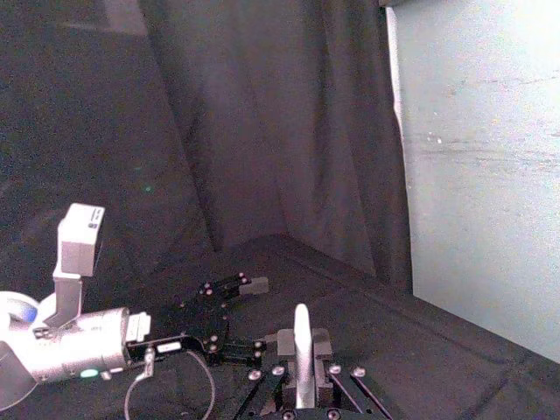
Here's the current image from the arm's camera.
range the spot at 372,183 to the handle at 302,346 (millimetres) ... 736
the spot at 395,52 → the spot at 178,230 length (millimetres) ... 625
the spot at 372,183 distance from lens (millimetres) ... 839
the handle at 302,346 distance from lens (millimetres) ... 146
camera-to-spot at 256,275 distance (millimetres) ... 685
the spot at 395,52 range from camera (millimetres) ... 759
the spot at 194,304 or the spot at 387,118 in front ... spot at 194,304
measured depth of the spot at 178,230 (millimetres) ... 776
